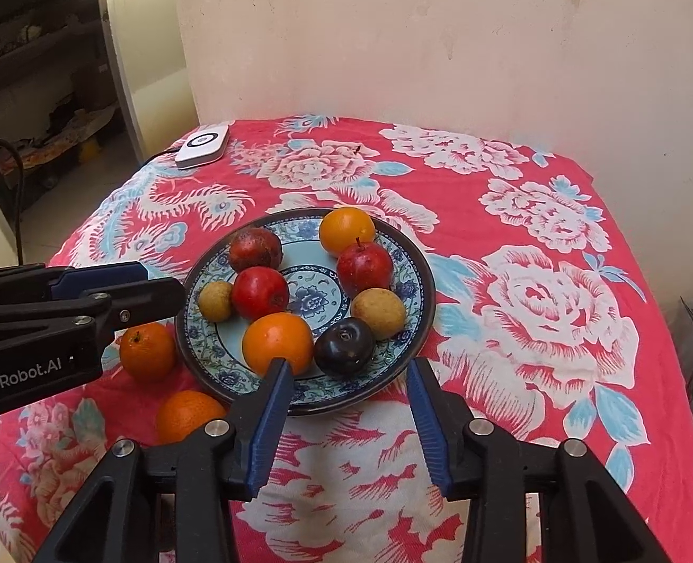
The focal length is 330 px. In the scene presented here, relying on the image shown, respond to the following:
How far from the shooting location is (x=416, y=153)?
328 mm

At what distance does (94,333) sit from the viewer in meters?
0.077

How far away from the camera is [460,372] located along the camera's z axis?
15.5cm

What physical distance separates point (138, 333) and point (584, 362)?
0.249 metres

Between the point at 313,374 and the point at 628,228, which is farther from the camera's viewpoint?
the point at 628,228

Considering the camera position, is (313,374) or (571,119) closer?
(313,374)

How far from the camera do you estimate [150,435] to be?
13.3 centimetres

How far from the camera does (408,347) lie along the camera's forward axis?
0.153 meters

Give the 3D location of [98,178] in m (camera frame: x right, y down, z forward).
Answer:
(-1.770, -0.731, 1.744)

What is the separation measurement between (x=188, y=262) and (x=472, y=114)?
0.360 m

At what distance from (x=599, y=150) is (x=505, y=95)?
155mm

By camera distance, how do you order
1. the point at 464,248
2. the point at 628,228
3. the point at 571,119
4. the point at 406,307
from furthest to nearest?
the point at 628,228 > the point at 571,119 > the point at 464,248 > the point at 406,307

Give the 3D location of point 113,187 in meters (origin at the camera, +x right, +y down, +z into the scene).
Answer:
(-1.444, -0.581, 1.586)

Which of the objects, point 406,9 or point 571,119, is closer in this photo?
point 406,9

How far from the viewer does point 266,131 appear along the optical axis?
0.392m

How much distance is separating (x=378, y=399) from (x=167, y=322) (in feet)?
0.445

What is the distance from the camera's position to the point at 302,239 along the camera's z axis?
22.5 centimetres

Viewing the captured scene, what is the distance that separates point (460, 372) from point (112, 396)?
0.198 meters

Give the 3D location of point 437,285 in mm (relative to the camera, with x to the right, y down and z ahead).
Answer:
(56, 3, 196)

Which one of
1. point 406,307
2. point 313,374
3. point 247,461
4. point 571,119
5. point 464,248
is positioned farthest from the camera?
point 571,119

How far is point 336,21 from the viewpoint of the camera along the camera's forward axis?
303mm

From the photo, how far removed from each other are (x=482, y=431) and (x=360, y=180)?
254 millimetres

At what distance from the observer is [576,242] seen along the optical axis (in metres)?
0.223
